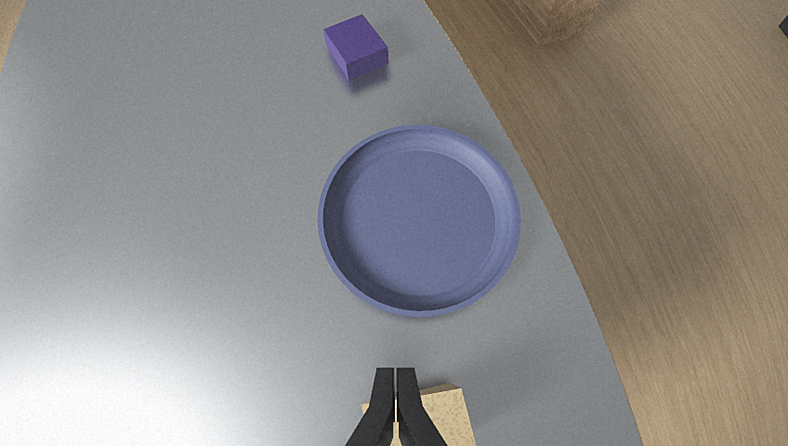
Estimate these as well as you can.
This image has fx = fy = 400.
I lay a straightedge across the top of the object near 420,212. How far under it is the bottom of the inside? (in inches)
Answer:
roughly 0.5 inches
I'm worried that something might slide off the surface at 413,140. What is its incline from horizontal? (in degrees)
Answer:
roughly 35 deg
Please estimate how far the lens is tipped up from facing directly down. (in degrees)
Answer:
roughly 19 deg
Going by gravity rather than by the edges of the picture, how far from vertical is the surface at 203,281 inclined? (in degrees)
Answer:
roughly 90 deg
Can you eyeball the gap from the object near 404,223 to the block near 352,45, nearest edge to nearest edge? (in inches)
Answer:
roughly 2.9 inches
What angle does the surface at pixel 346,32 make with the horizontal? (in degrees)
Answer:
roughly 0 deg
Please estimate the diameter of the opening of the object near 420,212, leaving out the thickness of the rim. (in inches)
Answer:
roughly 5.7 inches
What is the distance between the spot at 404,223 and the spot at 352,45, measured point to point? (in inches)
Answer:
roughly 6.8 inches
